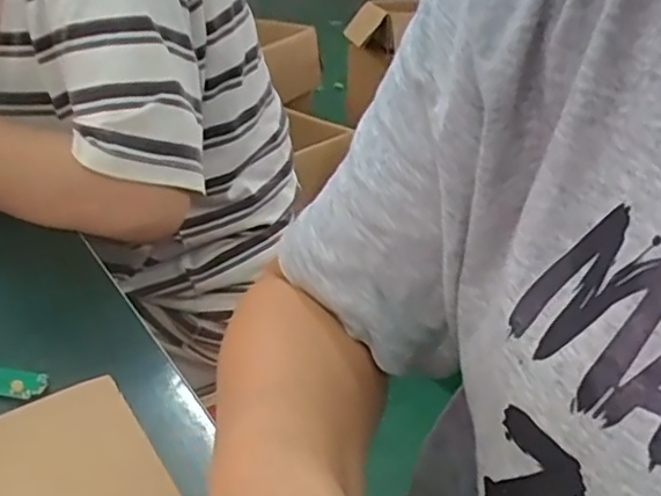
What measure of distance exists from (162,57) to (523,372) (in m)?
0.399

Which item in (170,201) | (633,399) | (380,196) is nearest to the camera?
(633,399)

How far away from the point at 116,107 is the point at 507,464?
1.229 feet

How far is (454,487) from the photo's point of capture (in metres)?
0.353

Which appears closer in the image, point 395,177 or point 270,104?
point 395,177

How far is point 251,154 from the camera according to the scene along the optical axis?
682 millimetres

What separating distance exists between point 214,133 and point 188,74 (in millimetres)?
85

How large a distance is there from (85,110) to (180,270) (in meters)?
0.233

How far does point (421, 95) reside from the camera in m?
0.260

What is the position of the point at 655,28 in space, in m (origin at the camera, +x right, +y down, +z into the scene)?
(0.088, -0.059, 0.189)

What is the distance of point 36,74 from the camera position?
0.556m

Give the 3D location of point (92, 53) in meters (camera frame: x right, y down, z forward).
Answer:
(-0.175, -0.143, 0.493)

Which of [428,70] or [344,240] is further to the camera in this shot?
[344,240]

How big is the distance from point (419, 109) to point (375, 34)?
2159 millimetres

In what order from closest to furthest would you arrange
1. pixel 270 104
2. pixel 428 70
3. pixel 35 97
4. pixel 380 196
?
1. pixel 428 70
2. pixel 380 196
3. pixel 35 97
4. pixel 270 104

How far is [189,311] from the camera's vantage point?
0.691 meters

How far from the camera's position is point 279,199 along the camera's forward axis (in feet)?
2.397

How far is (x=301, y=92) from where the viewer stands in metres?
2.695

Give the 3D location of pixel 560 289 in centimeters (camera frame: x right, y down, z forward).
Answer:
(6.9, 1.2, 20.8)

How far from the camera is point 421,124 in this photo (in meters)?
0.262

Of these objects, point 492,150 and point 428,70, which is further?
point 428,70

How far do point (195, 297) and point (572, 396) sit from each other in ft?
1.757

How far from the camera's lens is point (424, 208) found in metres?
0.273
